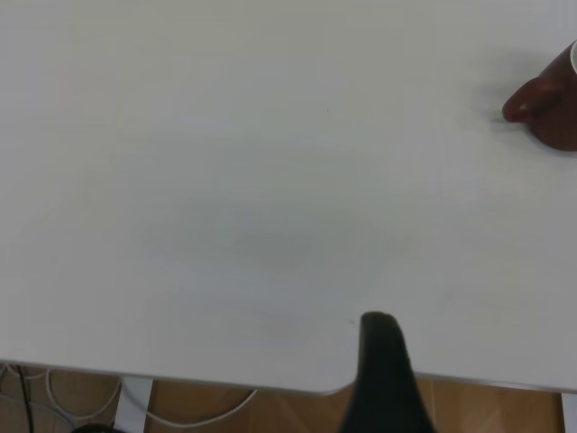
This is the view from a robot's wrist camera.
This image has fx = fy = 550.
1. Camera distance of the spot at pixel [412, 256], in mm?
445 mm
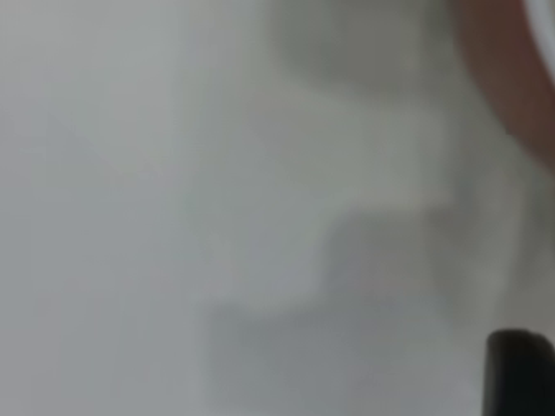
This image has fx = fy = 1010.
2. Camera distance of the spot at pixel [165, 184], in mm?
174 mm
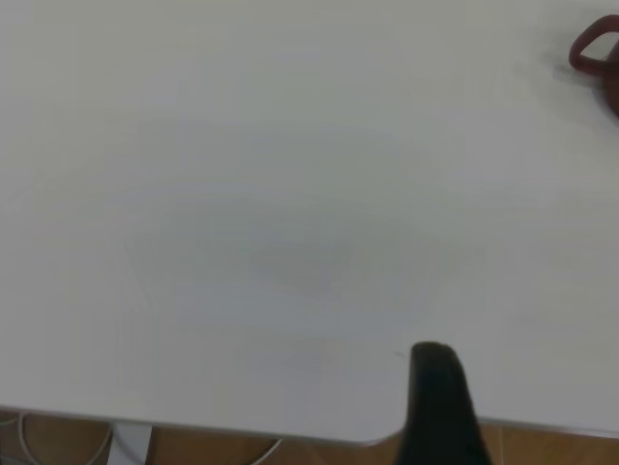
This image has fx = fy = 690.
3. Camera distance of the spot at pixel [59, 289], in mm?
422 mm
